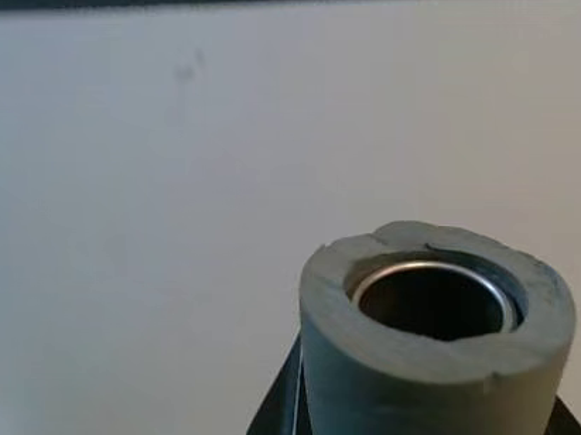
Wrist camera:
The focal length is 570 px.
Quick one: depth of the spot at 457,280?
A. 2.3 cm
B. 6.9 cm
C. 11.8 cm
D. 4.0 cm
B
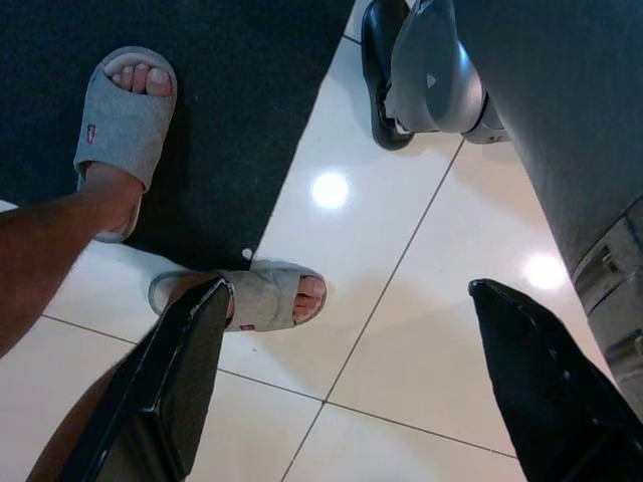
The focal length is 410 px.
Quick one: depth of the spot at 186,437?
A. 2.7 cm
B. 7.9 cm
C. 13.4 cm
D. 4.6 cm
B
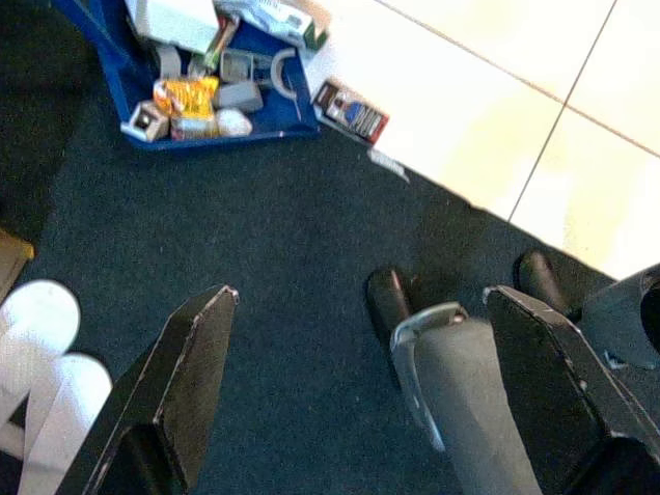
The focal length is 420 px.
Quick one: depth of the spot at 516,376?
A. 21.9 cm
B. 9.2 cm
C. 33.8 cm
D. 14.1 cm
B
